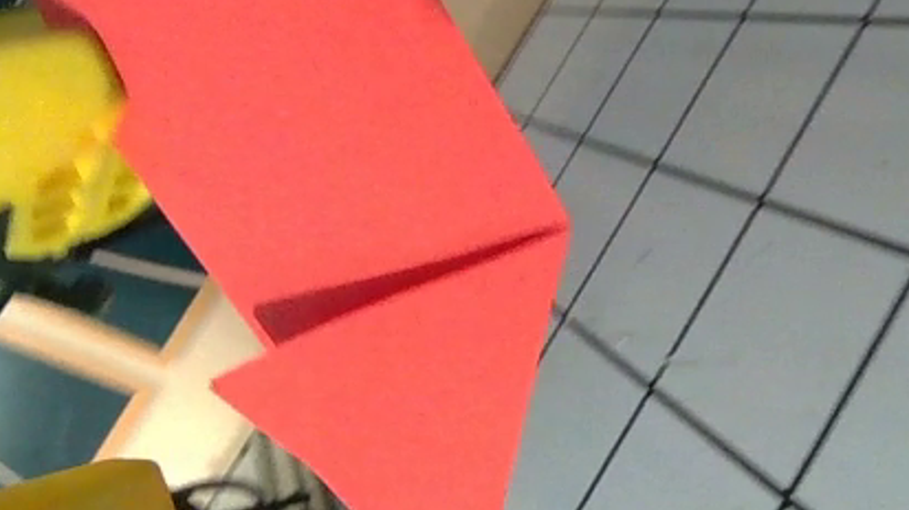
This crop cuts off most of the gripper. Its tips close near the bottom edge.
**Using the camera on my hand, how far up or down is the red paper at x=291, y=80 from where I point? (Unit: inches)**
Should be 0.8 inches up.

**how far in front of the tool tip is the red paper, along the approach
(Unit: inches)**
Still 3.0 inches.

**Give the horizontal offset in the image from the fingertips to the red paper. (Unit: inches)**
Roughly 2.0 inches left.

